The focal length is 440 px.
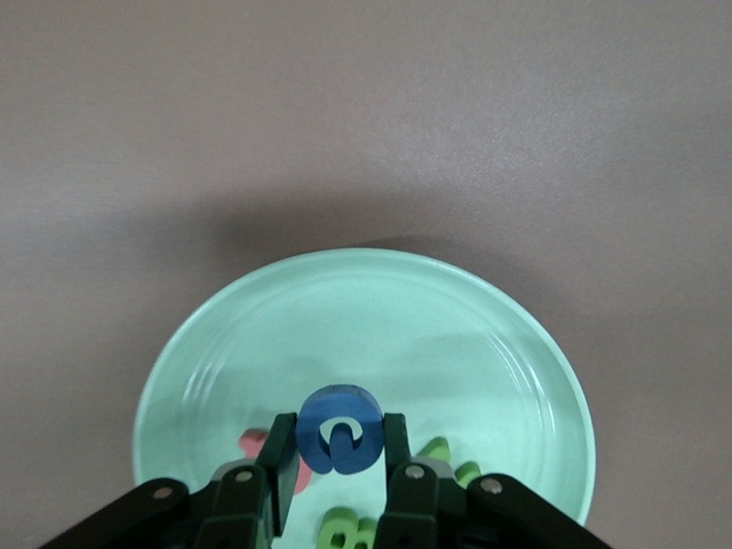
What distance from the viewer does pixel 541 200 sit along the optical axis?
0.19 metres

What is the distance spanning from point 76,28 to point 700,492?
0.35 metres

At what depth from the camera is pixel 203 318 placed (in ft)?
0.59

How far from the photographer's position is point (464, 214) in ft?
0.64

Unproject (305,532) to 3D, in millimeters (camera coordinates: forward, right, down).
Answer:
(220, -31, 128)

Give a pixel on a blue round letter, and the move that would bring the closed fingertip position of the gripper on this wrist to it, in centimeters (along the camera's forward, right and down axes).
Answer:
(339, 430), offset (-1.6, 0.1, -0.8)

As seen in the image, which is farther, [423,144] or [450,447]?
[450,447]

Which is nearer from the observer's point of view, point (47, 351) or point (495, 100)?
point (495, 100)

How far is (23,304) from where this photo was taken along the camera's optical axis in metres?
0.21

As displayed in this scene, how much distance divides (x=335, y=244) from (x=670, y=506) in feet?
0.68

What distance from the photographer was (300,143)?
0.625 ft

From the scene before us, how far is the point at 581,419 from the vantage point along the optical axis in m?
0.18

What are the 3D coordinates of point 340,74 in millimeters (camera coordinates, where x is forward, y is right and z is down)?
(185, -12, -84)

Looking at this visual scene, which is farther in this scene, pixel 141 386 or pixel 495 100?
pixel 141 386

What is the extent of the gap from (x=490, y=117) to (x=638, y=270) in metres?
0.10

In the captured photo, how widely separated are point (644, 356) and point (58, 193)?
27.8 centimetres

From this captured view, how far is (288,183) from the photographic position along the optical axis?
19.4 centimetres

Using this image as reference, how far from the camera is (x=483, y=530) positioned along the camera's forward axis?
4.03 inches
